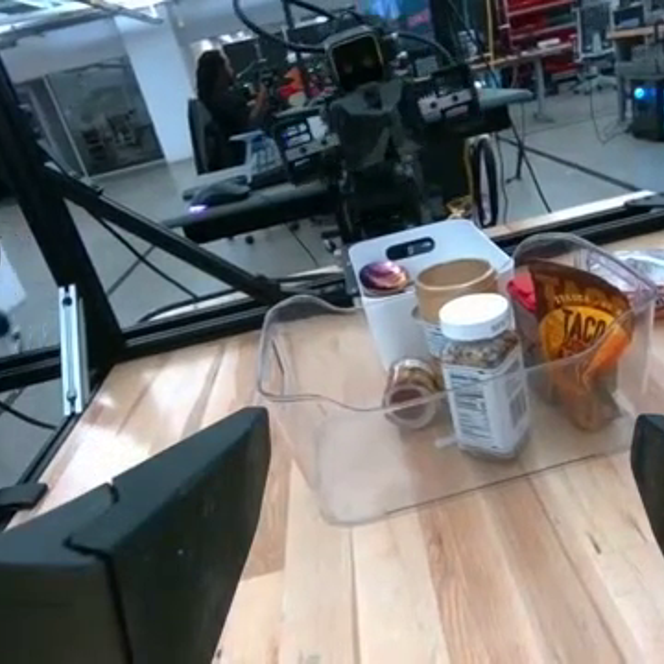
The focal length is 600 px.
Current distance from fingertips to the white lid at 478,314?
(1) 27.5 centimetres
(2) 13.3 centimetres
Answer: (1) 27.5 centimetres
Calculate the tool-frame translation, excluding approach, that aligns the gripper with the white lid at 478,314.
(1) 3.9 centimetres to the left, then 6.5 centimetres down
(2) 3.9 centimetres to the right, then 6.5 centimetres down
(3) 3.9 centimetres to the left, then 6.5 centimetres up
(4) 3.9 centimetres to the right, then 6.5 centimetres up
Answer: (2) 3.9 centimetres to the right, then 6.5 centimetres down
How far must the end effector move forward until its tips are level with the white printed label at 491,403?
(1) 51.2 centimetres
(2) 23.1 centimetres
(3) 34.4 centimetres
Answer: (2) 23.1 centimetres
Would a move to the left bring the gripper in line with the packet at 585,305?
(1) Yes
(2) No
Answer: (2) No
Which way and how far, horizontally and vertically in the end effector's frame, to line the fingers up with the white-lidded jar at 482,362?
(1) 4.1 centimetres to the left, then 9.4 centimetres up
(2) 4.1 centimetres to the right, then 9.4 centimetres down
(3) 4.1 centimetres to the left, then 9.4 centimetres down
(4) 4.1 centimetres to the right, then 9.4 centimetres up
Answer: (2) 4.1 centimetres to the right, then 9.4 centimetres down
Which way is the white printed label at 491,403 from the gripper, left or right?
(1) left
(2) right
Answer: (2) right
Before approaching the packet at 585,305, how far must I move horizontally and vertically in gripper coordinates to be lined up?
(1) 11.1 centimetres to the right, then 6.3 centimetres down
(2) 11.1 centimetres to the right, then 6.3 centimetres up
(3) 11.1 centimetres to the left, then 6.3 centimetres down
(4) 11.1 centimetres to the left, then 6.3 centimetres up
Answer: (1) 11.1 centimetres to the right, then 6.3 centimetres down
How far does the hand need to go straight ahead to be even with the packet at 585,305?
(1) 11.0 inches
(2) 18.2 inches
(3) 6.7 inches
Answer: (1) 11.0 inches
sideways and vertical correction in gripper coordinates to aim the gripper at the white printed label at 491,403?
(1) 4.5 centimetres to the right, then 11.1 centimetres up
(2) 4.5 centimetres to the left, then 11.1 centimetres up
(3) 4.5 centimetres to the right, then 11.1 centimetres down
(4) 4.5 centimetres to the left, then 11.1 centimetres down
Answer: (3) 4.5 centimetres to the right, then 11.1 centimetres down
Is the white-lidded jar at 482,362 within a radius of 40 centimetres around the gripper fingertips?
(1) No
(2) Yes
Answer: (2) Yes
